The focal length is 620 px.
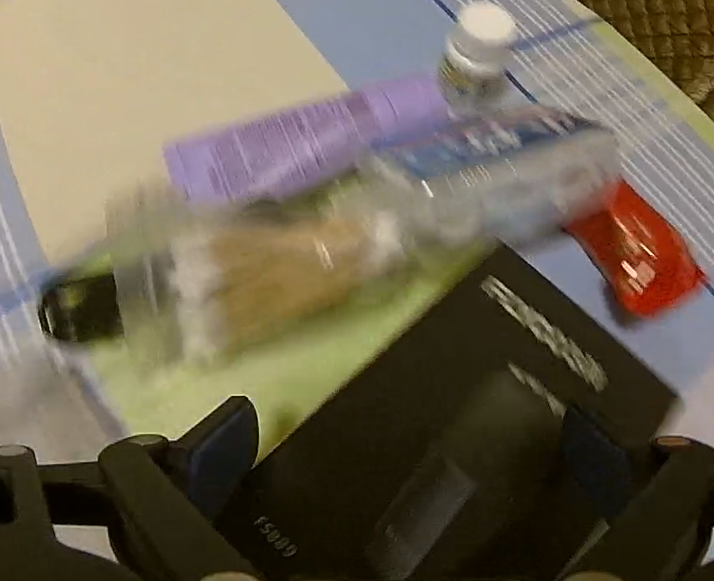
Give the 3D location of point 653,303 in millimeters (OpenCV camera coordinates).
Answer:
(105, 6, 204)

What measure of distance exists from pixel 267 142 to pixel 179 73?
0.220 feet

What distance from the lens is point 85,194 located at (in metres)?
0.226

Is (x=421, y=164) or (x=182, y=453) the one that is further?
(x=421, y=164)

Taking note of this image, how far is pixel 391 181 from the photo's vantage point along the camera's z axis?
0.649 ft

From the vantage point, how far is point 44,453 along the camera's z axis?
18.5 centimetres

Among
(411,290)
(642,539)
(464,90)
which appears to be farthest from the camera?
(464,90)

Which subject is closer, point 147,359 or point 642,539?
point 642,539

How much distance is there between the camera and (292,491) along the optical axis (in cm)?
13.2

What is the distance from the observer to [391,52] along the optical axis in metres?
0.275

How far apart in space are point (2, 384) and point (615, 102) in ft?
0.980

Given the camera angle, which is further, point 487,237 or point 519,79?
point 519,79

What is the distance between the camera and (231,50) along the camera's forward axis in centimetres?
26.5

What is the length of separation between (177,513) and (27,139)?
215mm

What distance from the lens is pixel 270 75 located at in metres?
0.261

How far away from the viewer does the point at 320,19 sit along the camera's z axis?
10.99 inches

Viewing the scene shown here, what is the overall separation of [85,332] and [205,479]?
10.2cm

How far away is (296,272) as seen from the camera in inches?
7.22

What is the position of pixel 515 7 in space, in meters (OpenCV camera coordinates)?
(0.084, -0.152, 0.302)

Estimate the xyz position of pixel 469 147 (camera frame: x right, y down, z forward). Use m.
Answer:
(0.038, -0.049, 0.204)

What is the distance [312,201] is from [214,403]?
0.074 m

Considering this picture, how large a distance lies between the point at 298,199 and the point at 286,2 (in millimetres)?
145

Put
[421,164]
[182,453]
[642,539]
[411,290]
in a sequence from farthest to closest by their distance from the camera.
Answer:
[411,290] → [421,164] → [182,453] → [642,539]
